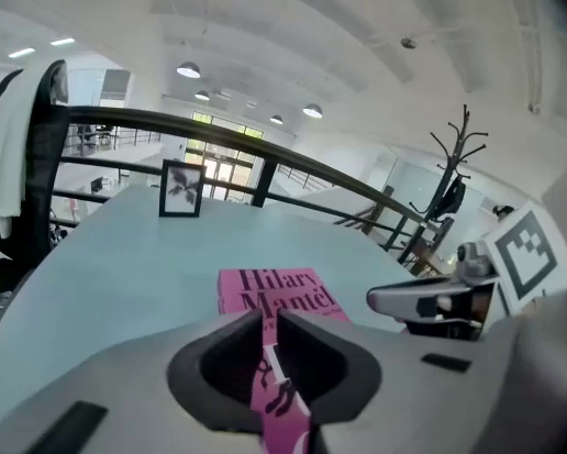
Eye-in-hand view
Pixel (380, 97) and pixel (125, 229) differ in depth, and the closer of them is pixel (125, 229).
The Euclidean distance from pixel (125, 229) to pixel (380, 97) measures 5.46m.
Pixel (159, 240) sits 0.29m from the camera.
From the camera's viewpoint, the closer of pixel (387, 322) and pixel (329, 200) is pixel (387, 322).
